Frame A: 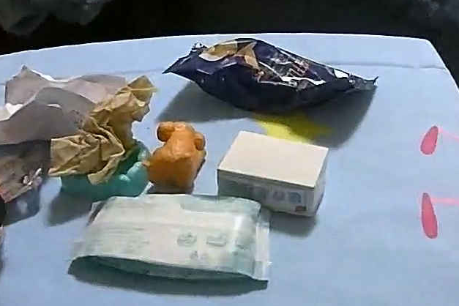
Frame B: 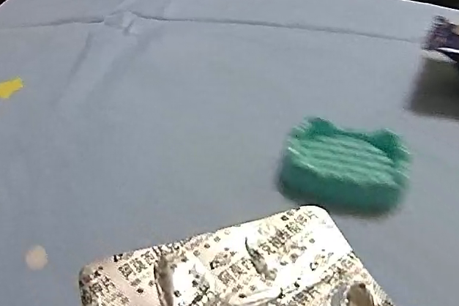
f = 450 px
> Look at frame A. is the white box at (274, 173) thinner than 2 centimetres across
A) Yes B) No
B)
